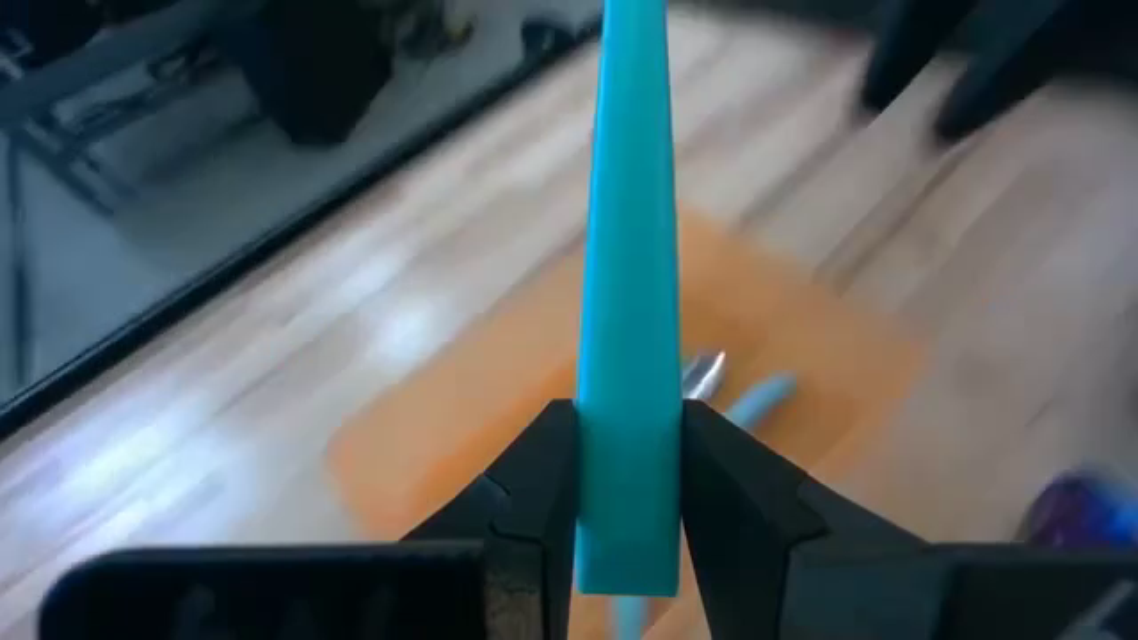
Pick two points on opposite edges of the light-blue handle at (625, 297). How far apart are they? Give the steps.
Physical span ≈ 1.7 cm
Endpoints: (584, 297), (676, 297)
Apparent span = 676 − 584 = 92 px
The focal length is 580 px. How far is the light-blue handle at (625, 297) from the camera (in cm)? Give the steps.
Depth = focal length × physical span ÷ apparent span = 580 × 1.7 ÷ 92 = 10.7 cm
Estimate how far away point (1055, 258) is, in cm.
35.3
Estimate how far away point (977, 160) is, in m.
0.419
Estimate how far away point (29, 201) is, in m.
2.950
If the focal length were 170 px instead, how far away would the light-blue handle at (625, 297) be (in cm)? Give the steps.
Depth = focal length × physical span ÷ apparent span = 170 × 1.7 ÷ 92 = 3.1 cm
